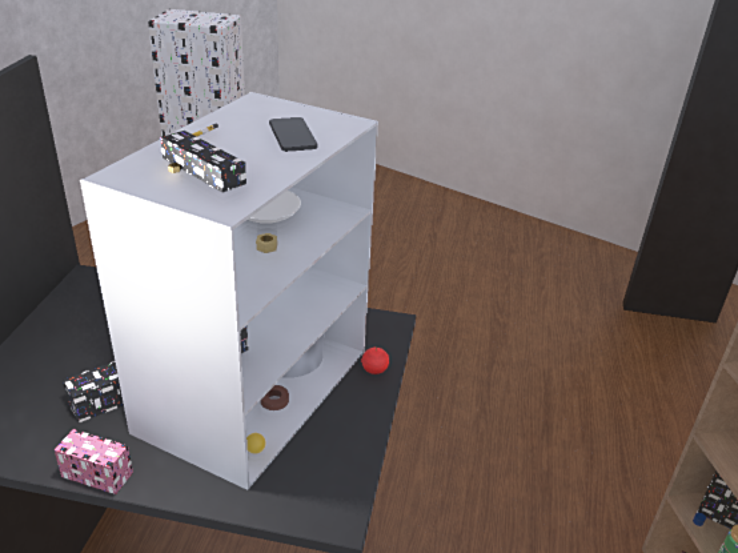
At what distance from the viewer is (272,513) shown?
4.606ft

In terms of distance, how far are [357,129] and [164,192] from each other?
0.426 metres

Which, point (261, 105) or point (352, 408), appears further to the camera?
point (352, 408)

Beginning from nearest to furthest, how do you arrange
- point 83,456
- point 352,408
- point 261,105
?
point 83,456
point 261,105
point 352,408

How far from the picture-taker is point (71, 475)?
4.702ft

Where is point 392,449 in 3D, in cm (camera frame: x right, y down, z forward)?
(8.7, 65.0, 278.9)

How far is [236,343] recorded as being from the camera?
124.8cm

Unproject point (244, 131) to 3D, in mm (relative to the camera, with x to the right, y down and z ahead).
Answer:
(-238, -277, 1434)

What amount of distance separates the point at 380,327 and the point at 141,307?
29.13 inches

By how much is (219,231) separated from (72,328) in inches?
35.28

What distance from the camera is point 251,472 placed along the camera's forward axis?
1.478 metres

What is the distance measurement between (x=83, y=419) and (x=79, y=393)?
7.0 cm

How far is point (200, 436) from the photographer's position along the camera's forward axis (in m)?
1.434

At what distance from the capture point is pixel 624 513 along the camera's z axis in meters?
2.599

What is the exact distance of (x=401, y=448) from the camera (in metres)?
2.798

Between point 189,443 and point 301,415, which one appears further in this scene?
point 301,415

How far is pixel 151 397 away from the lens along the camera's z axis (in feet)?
4.756
